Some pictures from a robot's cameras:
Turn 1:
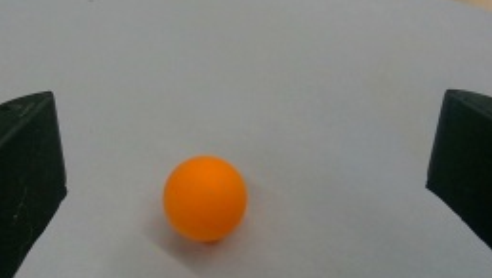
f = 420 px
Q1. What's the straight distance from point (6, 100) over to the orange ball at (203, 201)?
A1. 0.158 m

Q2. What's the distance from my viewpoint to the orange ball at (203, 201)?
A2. 0.184 m

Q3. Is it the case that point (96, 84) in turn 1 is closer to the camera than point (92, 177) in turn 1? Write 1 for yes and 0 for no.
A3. 0

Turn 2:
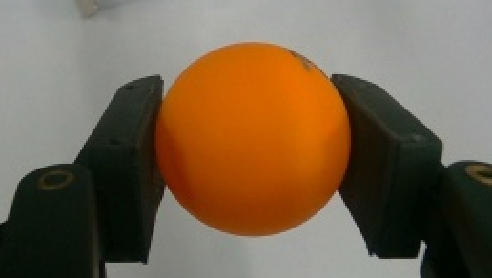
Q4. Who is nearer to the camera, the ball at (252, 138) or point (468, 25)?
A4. the ball at (252, 138)

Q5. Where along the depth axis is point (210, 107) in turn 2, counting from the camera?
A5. 0.086 m

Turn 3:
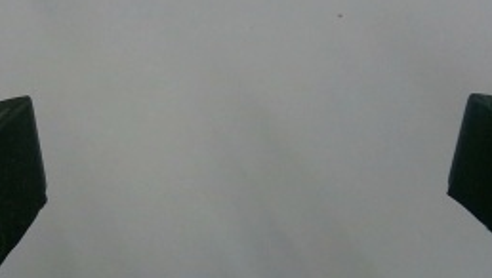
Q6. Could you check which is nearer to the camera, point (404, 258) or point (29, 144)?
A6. point (29, 144)

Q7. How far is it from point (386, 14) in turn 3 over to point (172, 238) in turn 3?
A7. 0.170 m

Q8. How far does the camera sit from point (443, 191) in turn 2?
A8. 0.076 m

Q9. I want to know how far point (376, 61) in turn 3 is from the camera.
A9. 0.227 m

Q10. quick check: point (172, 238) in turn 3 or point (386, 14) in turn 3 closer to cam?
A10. point (172, 238) in turn 3

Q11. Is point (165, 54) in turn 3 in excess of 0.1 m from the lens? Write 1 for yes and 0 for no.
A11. 1

